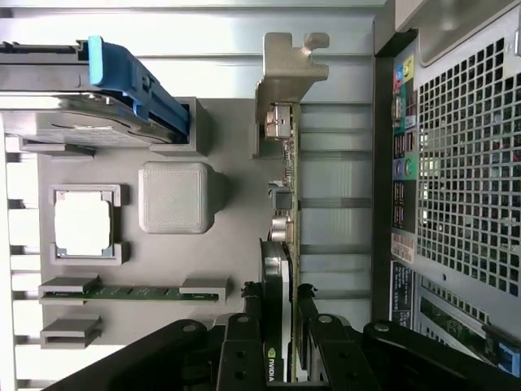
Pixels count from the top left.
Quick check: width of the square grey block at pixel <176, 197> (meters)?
0.03 m wide.
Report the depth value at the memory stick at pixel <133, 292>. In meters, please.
It's 0.26 m away.
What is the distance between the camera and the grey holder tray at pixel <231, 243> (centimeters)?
Looks like 27 cm.
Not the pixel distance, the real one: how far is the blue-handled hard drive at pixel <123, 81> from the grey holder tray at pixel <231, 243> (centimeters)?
My estimate is 18 cm.
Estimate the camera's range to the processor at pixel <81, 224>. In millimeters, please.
Approximately 253 mm.
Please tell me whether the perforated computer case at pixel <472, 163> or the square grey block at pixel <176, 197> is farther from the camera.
The perforated computer case sits farther back.
